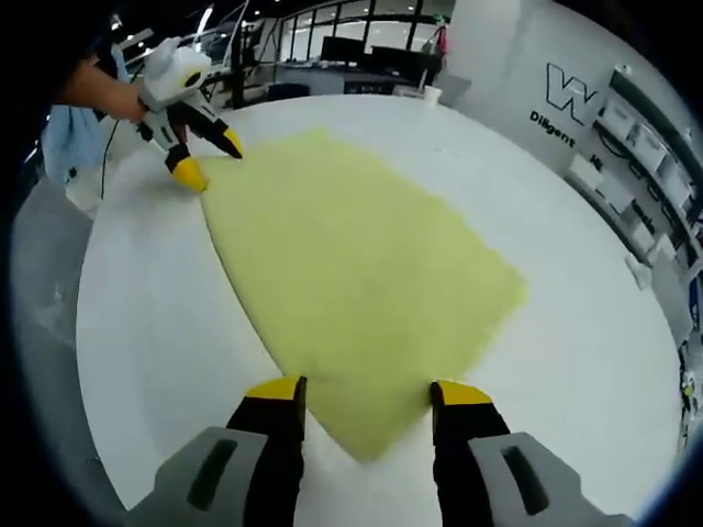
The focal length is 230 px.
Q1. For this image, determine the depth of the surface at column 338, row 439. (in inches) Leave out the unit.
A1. 4.1

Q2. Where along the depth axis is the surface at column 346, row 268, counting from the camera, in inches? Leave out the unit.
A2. 6.6

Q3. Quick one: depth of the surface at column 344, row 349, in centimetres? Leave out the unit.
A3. 13.6

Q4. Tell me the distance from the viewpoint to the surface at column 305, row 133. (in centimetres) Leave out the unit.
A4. 32.7

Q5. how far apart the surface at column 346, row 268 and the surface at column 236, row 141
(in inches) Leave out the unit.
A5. 9.8

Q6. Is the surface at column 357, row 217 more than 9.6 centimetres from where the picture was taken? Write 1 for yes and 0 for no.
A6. 1

